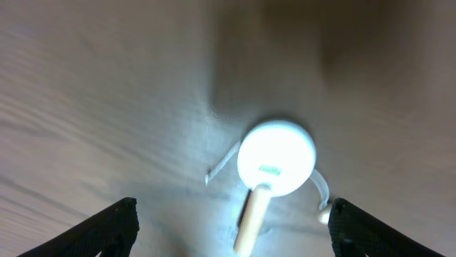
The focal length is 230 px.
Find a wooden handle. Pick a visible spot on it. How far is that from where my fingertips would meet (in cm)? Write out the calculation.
Where the fingertips would meet: at (227, 211), depth ≈ 9.5 cm
Wooden handle: at (260, 196), depth ≈ 15.8 cm
Forward = object depth − fingertip depth = 15.8 − 9.5 = 6.3 cm
Right of the fingertips ≈ 2.2 cm
Down from the fingertips ≈ 1.2 cm
Distance = √(forward² + right² + down²) = √(6.3² + 2.2² + 1.2²) = 6.8 cm
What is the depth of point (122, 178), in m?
0.184
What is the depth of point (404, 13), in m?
0.128
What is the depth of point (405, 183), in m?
0.158
